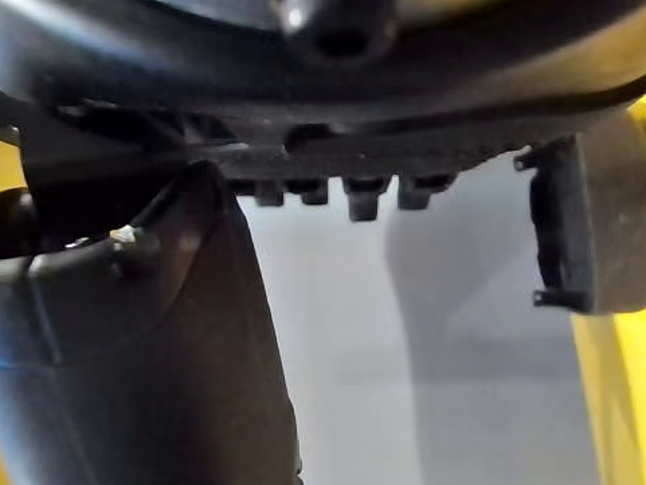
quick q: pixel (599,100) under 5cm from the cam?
no
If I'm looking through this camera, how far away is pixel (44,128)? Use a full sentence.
The distance from the camera to pixel (44,128) is 6.0cm.
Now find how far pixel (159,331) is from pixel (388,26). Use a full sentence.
In the real scene, pixel (388,26) and pixel (159,331) are separated by 5.2cm, point to point.
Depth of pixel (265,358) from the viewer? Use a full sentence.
The camera sees pixel (265,358) at a depth of 8.0cm.
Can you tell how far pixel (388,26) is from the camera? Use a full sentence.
The camera sees pixel (388,26) at a depth of 5.0cm.
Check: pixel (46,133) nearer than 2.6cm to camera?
no
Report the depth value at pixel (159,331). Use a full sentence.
From where the picture was taken, pixel (159,331) is about 5.9cm away.
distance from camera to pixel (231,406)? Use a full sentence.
Measured from the camera, pixel (231,406) is 7.1cm away.
